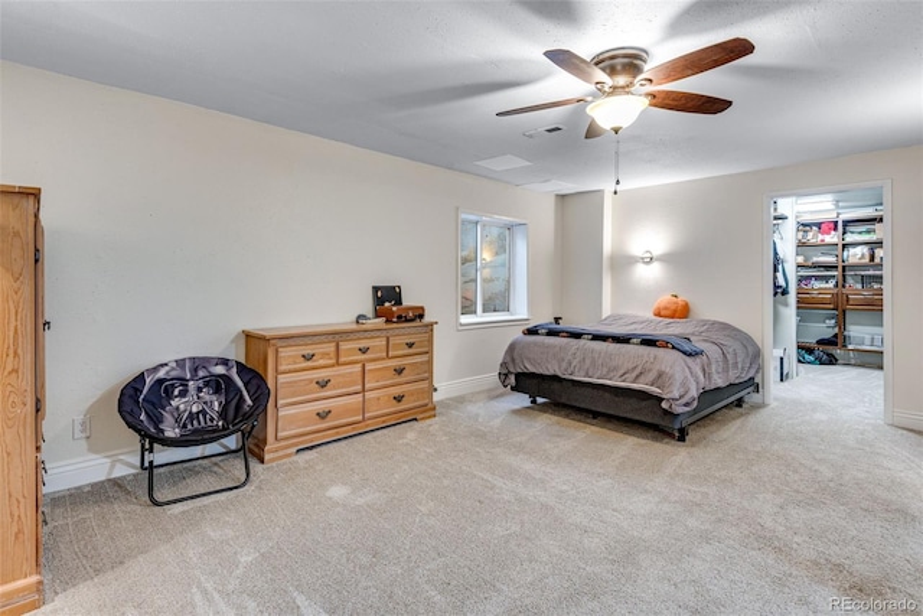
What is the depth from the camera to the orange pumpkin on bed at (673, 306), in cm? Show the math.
Edges: (652, 308), (690, 308)
Real size across the view ≈ 41.2 cm
Size in the image = 690 - 652 = 38 px
Focal length ≈ 470 px
Depth = focal length · real size / size in the image = 470 · 41.2 / 38 = 509.6 cm
